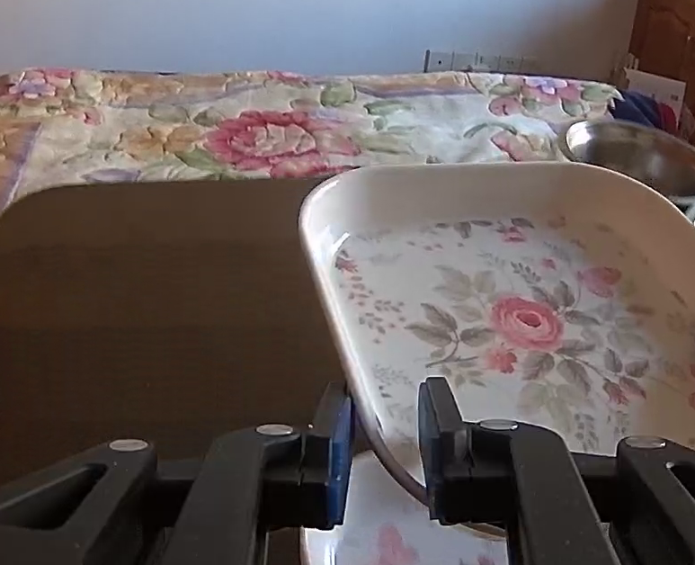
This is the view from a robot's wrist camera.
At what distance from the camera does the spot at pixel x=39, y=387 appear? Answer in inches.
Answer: approx. 11.6 in
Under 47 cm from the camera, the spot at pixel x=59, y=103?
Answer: no
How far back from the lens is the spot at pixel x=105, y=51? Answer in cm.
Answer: approx. 196.1 cm
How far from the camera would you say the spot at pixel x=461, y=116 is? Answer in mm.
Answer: approx. 1294 mm
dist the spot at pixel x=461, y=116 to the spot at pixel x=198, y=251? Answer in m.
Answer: approx. 1.007 m
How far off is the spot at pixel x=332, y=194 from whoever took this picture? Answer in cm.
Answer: approx. 21.7 cm
